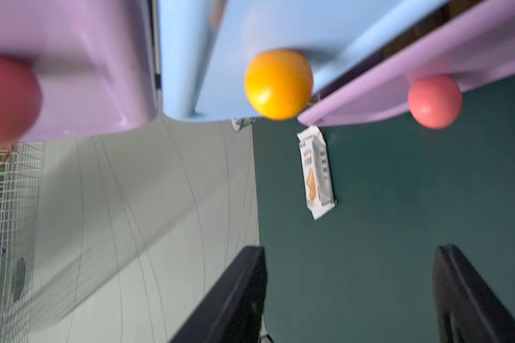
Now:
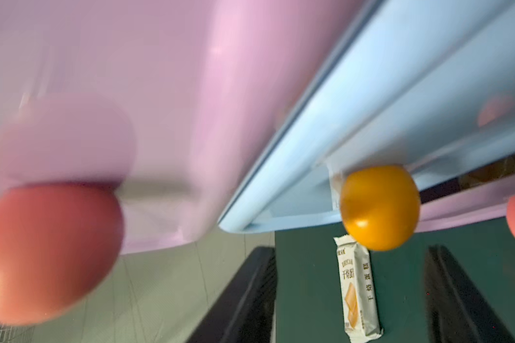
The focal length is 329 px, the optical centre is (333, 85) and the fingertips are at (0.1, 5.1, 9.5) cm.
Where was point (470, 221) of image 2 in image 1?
[395, 113]
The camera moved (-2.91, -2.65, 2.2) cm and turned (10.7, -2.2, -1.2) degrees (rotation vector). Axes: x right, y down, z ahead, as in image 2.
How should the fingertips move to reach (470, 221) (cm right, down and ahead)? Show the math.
Match in image 1: (395, 113)
Lens distortion: small, but non-square pixels can throw off triangulation
Depth: about 19.7 cm
Right of the camera: about 8.2 cm
Down from the camera: about 7.6 cm
Offset = (right, down, depth) - fingertips = (8.2, 7.6, 19.7) - (0.1, 5.1, 9.5) = (8.1, 2.5, 10.2) cm
Would closing now pinch that exact spot? no
